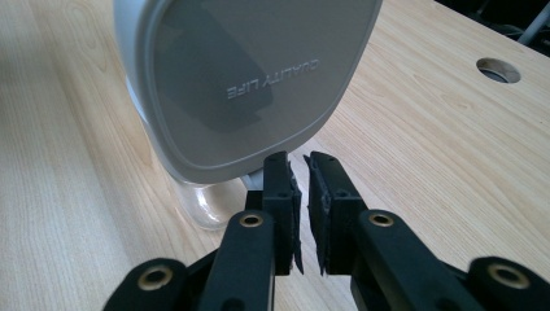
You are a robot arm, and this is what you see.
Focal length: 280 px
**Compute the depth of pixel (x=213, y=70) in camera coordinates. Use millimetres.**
about 78 mm

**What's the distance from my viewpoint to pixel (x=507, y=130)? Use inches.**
about 11 in

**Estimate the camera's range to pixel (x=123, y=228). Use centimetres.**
about 19 cm

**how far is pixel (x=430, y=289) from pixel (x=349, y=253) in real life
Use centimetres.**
about 3 cm

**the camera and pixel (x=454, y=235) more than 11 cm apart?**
yep

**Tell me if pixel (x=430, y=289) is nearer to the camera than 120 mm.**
yep

